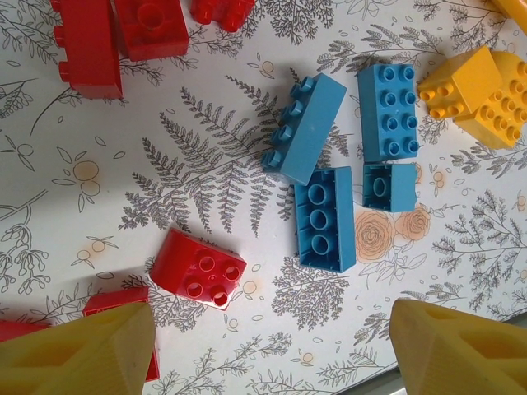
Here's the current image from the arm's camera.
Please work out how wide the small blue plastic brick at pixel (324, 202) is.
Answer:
From the image, the width of the small blue plastic brick at pixel (324, 202) is estimated at 36mm.
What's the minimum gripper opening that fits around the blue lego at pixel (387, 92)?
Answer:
The width across the blue lego at pixel (387, 92) works out to 36mm.
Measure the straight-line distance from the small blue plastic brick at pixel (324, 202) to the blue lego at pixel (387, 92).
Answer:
The real-world distance between the small blue plastic brick at pixel (324, 202) and the blue lego at pixel (387, 92) is approximately 85mm.
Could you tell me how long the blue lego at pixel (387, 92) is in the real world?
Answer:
The span of the blue lego at pixel (387, 92) along its longest direction is 61mm.
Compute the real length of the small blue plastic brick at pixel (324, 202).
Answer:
At full length, the small blue plastic brick at pixel (324, 202) measures close to 63mm.
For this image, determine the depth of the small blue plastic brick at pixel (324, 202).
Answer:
The z-distance from the camera to the small blue plastic brick at pixel (324, 202) is 197mm.
